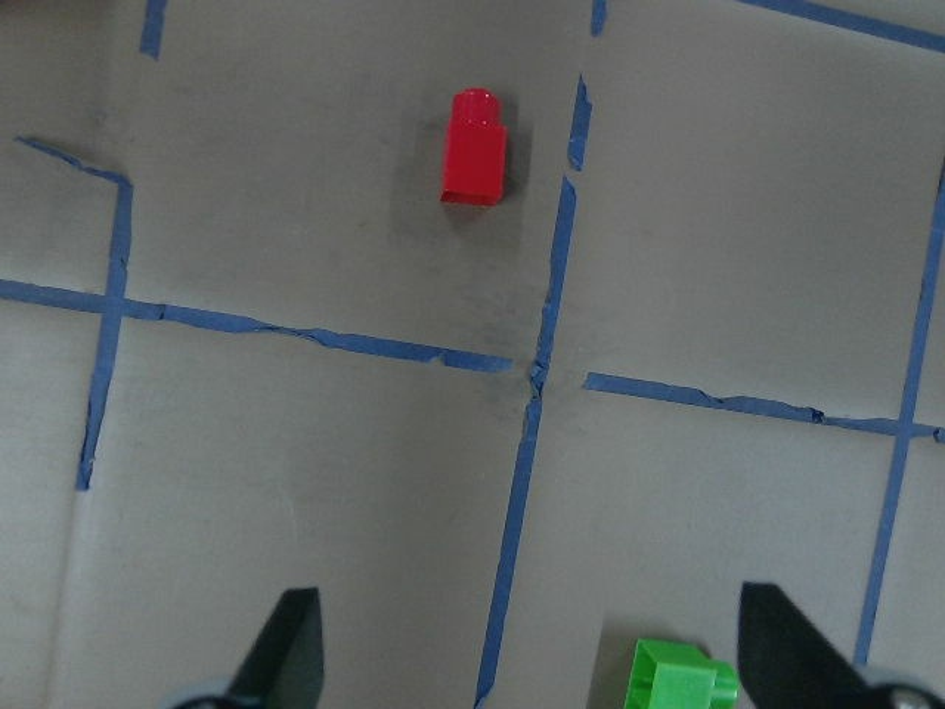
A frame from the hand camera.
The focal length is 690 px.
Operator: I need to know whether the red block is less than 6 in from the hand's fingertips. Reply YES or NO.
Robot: NO.
